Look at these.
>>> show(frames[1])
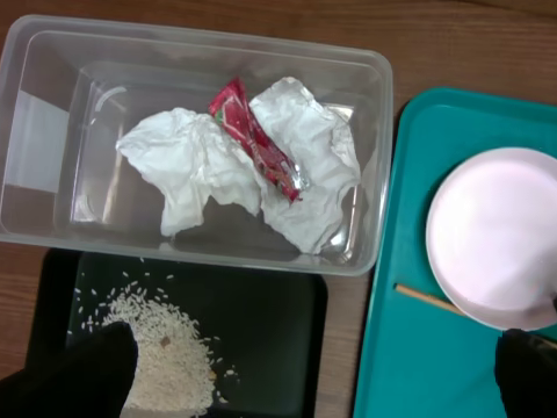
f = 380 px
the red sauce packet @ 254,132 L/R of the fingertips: Left
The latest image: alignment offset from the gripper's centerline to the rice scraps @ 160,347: Left: 6.3in; down: 8.8in
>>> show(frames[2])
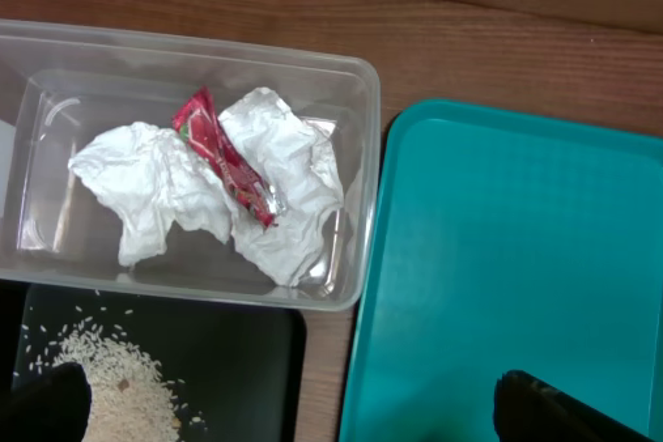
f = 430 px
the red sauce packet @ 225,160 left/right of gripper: Left
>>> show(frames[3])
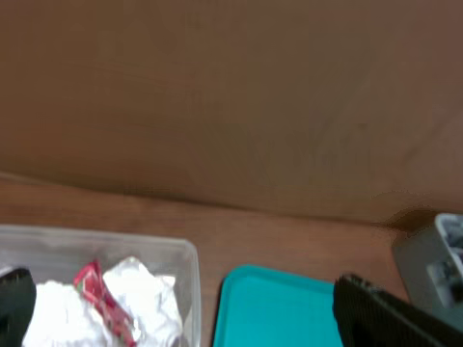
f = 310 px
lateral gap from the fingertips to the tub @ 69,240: Left: 6.1in
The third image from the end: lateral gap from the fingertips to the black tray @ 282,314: Left: 1.5in
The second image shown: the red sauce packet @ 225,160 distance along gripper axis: 11.1in
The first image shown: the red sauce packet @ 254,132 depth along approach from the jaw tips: 11.3in
